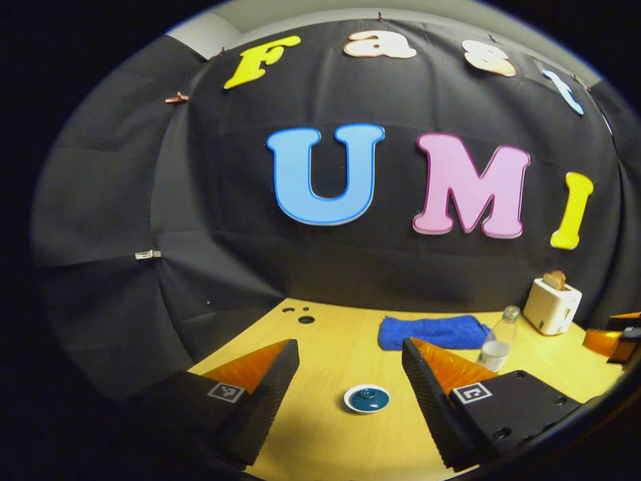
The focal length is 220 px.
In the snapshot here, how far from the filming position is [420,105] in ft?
1.39

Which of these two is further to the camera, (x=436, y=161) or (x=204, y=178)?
(x=204, y=178)

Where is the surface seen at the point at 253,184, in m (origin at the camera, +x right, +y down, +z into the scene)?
(-0.218, -0.203, 0.642)

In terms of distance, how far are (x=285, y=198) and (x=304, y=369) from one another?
523 mm

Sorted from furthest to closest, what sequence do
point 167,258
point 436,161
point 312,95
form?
point 167,258 → point 312,95 → point 436,161

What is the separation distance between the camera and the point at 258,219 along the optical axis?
682 millimetres

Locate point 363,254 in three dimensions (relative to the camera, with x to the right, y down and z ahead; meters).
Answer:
(0.124, 0.046, 0.617)

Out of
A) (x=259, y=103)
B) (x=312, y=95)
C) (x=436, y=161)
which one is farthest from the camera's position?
(x=259, y=103)

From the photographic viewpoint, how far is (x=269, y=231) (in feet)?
2.25

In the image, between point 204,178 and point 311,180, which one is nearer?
point 311,180

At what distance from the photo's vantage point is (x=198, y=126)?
2.091 ft

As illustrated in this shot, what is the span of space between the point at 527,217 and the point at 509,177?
152 mm

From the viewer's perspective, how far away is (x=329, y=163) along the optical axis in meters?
0.55

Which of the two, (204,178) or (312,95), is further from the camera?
(204,178)

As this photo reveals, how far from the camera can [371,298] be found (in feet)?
2.19

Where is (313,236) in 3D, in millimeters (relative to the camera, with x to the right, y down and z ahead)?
(-23, -13, 645)

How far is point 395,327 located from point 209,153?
3.009 feet

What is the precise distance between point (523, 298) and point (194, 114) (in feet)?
4.98

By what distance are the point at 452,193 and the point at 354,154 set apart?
0.29 metres

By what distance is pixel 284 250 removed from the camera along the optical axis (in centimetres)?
69.4

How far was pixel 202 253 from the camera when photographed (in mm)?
724

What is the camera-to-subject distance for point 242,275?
76.8 centimetres

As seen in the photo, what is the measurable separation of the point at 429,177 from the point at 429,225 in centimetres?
14.8
